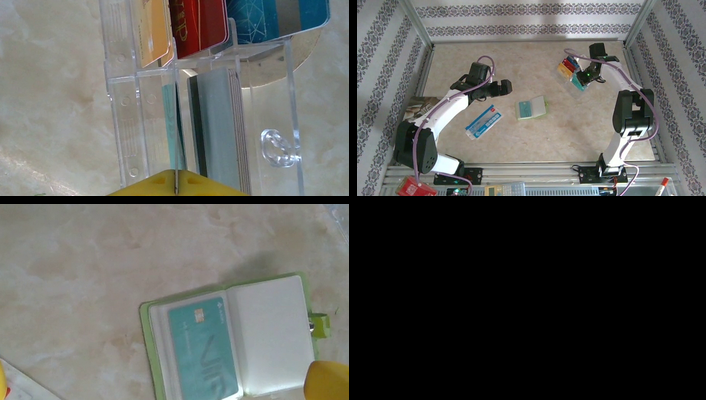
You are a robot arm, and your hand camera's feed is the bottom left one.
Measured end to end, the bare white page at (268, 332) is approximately 9.6 cm.
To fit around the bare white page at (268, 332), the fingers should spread 6.8 cm.
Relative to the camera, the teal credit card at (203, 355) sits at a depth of 25.0 cm.
